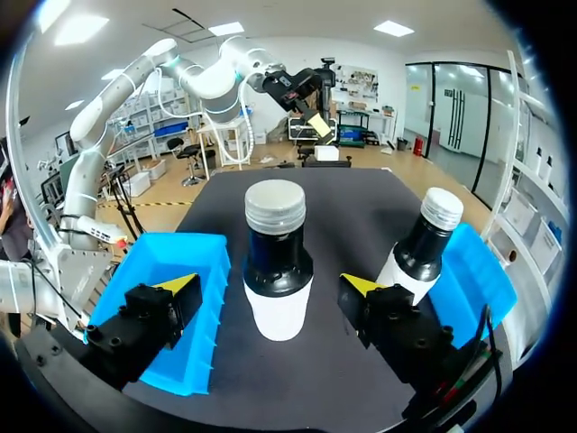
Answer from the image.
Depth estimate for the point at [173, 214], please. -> ~179.7 cm
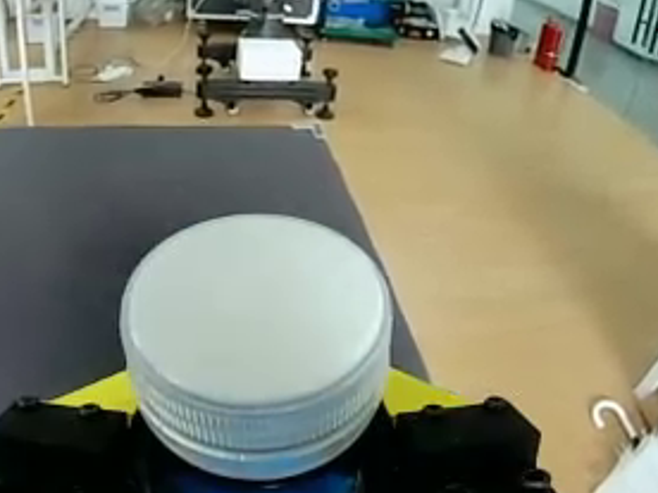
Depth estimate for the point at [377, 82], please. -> ~296.8 cm
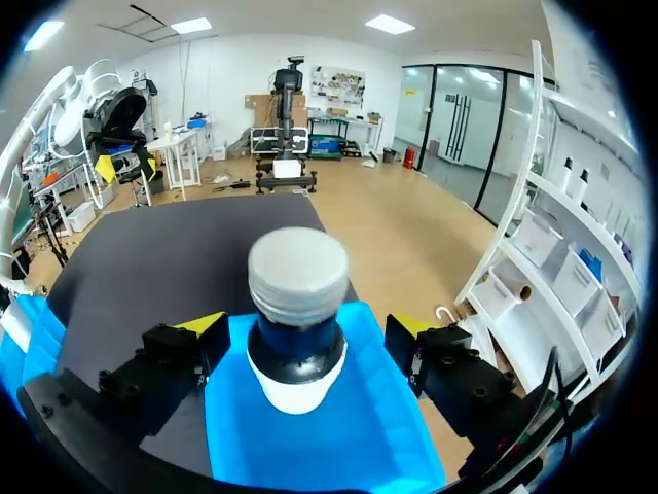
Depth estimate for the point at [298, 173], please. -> ~236.5 cm
